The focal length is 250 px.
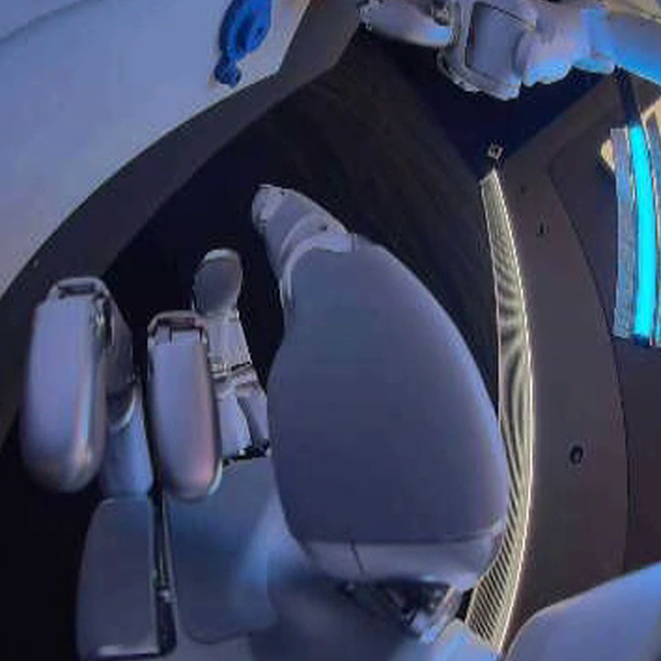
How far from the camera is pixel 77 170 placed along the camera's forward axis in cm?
9.2

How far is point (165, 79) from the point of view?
4.68 inches

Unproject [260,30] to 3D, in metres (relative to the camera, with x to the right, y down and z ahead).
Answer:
(-0.052, -0.210, 0.153)

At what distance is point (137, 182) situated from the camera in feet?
0.578

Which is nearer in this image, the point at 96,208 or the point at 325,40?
the point at 96,208

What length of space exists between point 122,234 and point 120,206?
3.9 centimetres

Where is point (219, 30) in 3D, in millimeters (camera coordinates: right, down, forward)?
(-81, -193, 131)

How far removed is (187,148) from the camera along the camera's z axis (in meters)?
0.229

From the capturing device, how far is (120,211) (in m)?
0.175

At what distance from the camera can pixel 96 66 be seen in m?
0.063

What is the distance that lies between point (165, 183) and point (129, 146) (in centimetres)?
11.0

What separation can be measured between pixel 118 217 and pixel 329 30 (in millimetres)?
469

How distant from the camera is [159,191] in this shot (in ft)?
0.743

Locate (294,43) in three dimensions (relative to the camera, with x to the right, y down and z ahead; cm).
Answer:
(-4.0, -34.6, 28.2)

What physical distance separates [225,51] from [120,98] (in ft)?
0.334

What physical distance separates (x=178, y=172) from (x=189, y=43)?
0.155m

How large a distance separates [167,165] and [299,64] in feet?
1.053

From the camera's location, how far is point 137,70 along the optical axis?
9.1 cm

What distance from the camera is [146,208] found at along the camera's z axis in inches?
8.64
